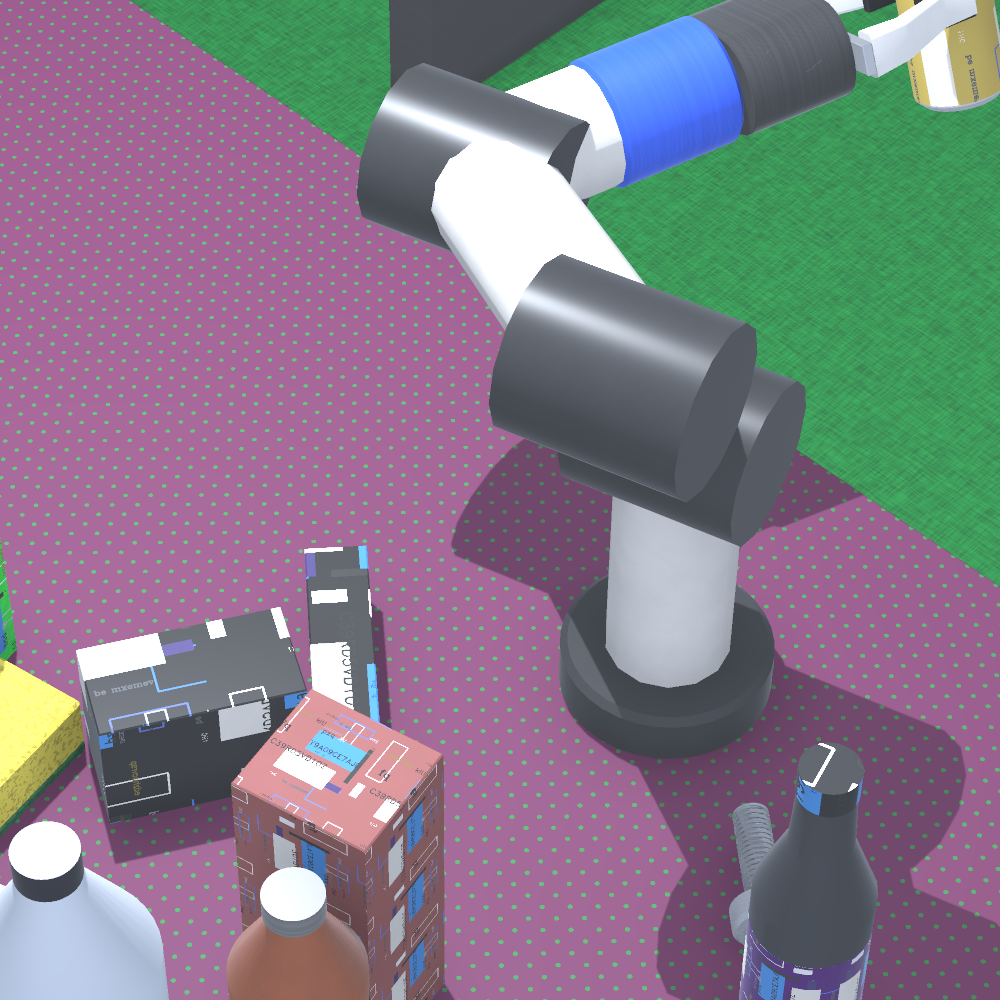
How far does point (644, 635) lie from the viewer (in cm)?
178.3

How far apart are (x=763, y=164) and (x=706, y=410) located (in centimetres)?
195.9

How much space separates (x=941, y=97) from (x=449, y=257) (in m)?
0.362

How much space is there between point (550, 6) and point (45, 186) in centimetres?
152.9

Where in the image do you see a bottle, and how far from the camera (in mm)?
(813, 891), 1563 mm

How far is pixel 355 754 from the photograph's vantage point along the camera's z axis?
1.580 meters

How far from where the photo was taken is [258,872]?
1.609 m

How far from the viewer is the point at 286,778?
1.570 metres

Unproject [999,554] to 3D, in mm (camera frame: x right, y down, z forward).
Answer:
(465, 51, 3121)

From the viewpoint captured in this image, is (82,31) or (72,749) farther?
(82,31)

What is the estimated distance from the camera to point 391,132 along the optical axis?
5.719ft

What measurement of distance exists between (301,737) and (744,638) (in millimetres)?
338

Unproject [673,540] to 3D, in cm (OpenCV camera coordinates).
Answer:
(8.9, 2.1, 172.2)

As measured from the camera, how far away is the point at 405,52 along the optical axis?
3.496 metres

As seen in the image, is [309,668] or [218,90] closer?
[309,668]

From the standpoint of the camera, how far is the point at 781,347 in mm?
3301

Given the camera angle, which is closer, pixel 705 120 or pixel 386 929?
pixel 386 929

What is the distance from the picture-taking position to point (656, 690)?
1.809m
